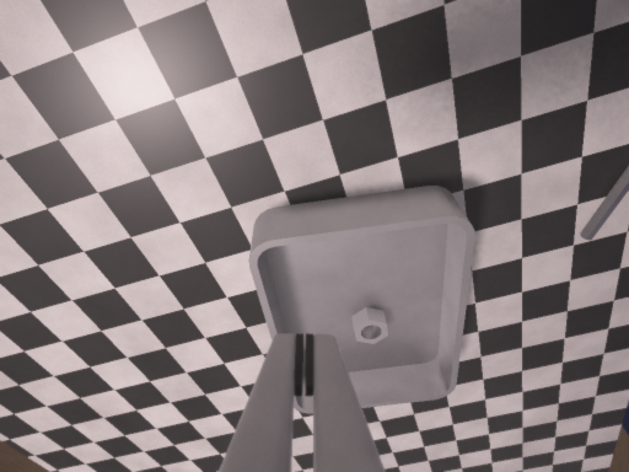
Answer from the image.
1. Looking at this photo, what's the depth of the spot at (218, 22)?
The spot at (218, 22) is at a depth of 7.8 inches.
2. I'm checking: the tray seen at (371, 278) further than 10 inches from the camera? Return a boolean.
true
3. Range to the nut seen at (370, 332)?
The photo places the nut seen at (370, 332) at a depth of 12.8 inches.
4. distance from camera to the spot at (149, 347)?
From the look of it, the spot at (149, 347) is 13.3 inches from the camera.
5. distance from the nut seen at (370, 332) to the spot at (495, 333)?
A string stretched from the nut seen at (370, 332) to the spot at (495, 333) would measure 4.5 inches.
